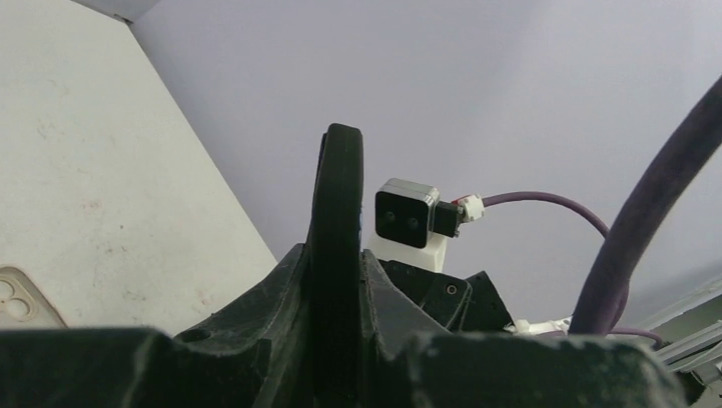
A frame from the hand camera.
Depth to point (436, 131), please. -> 78.5 cm.
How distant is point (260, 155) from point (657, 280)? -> 78.4 cm.
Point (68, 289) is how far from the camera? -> 36.5 cm.
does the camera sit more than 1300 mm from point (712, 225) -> Nope.
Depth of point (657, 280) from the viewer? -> 82.0 cm.
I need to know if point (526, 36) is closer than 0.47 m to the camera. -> Nope.
